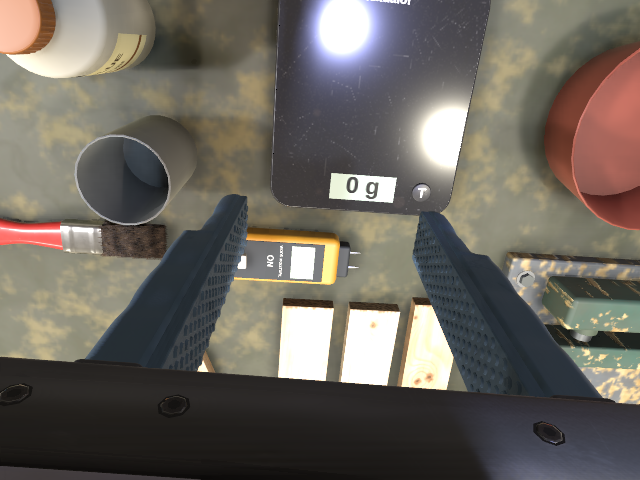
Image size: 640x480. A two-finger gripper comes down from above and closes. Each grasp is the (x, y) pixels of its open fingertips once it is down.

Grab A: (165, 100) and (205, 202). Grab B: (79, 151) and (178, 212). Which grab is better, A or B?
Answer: B

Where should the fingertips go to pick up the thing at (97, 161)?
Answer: [[94, 123], [176, 214]]

